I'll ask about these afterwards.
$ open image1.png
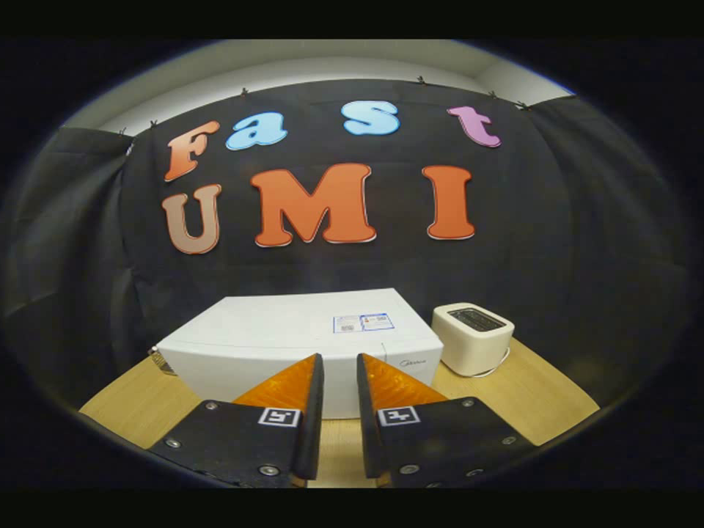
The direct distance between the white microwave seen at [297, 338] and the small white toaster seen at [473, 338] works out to 0.350 m.
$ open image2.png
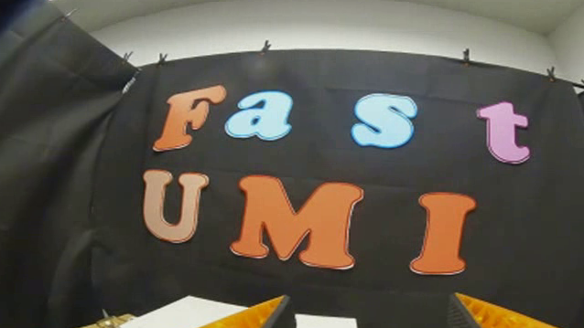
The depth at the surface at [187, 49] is 1.764 m.
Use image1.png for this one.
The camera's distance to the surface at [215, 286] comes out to 0.803 m.
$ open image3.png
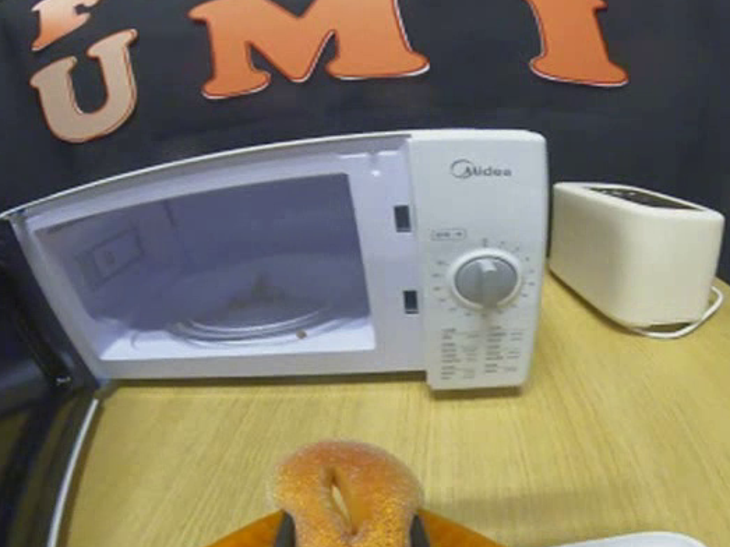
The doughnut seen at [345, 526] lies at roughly 0.118 m from the camera.
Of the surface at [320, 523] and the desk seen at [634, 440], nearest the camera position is the surface at [320, 523].
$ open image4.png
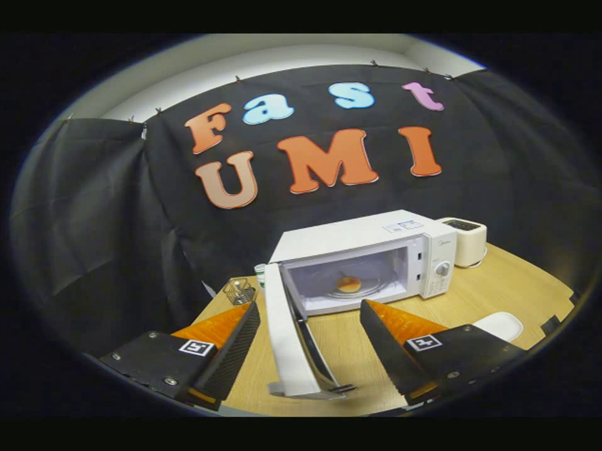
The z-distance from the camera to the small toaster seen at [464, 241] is 0.490 m.
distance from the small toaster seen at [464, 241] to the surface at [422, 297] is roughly 0.252 m
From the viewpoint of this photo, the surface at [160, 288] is 0.853 m away.
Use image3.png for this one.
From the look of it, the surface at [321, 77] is 0.701 m from the camera.
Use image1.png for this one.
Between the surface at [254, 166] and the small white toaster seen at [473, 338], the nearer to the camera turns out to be the small white toaster seen at [473, 338].
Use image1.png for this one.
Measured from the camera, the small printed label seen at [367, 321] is 0.379 m away.
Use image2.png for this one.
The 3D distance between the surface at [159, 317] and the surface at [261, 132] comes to 0.729 m.
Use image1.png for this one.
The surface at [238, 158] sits 0.719 m from the camera.
